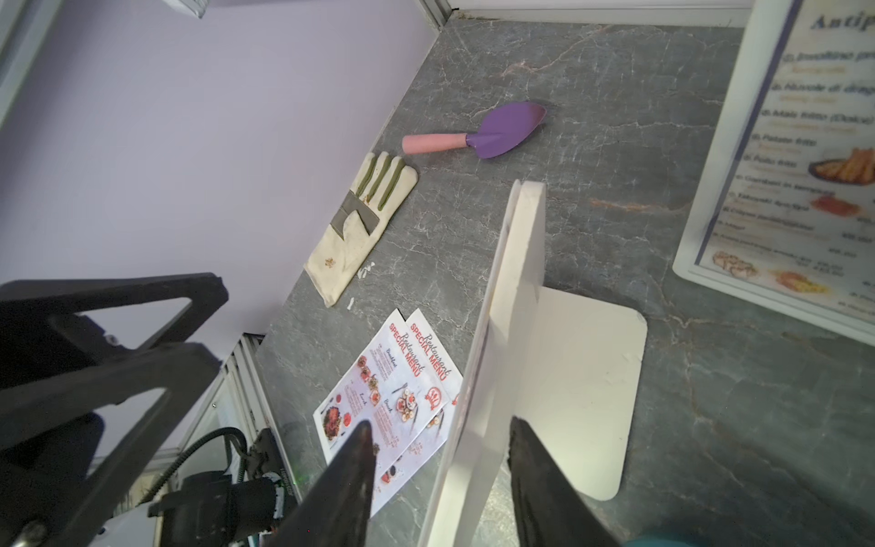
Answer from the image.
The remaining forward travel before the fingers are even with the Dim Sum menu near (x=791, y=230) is 10.4cm.
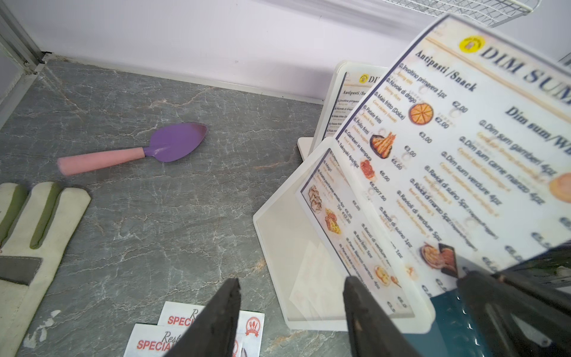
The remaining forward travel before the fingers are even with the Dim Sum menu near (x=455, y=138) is 7.0cm.
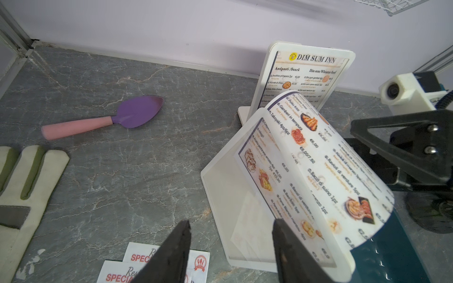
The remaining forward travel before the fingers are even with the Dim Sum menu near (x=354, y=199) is 4.1cm.
